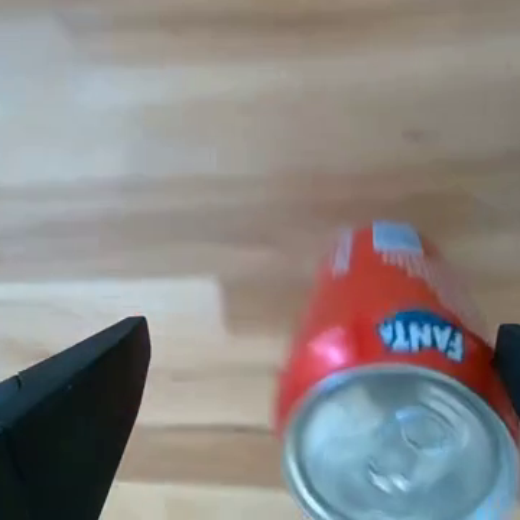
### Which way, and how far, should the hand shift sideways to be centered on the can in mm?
right by 14 mm

